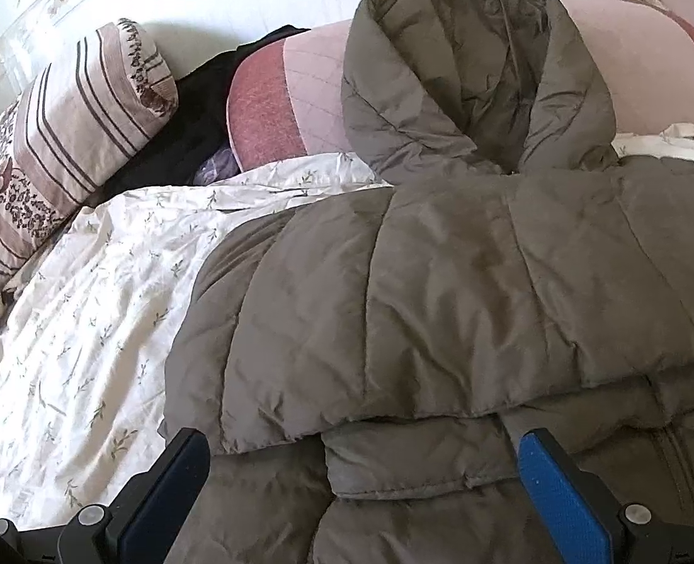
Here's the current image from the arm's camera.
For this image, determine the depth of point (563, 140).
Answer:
28.6 cm
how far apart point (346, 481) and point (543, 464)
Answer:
7.7 cm
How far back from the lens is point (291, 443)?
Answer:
15.9 cm
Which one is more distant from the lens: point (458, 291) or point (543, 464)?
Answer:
point (458, 291)
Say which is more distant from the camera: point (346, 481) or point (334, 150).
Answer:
point (334, 150)
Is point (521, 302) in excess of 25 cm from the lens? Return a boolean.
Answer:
false
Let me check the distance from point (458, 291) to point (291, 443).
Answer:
9.7 cm
